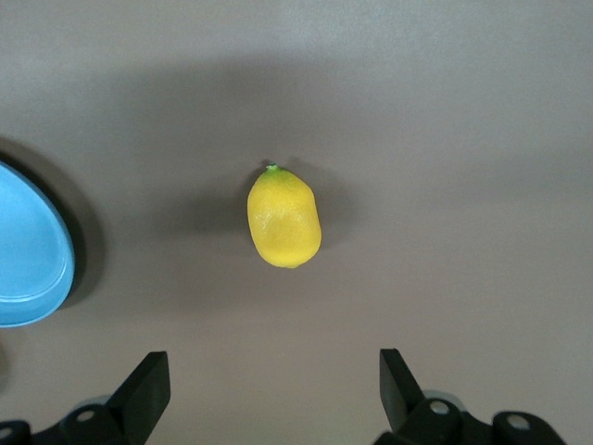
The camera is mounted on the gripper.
Query: Is the lemon too wide to fit in the gripper, which opens to 0.1 m? True or false?
Result: false
Query: To reach the lemon, does the blue plate at pixel (35, 243) need to go left or right, judging by the image?
Result: right
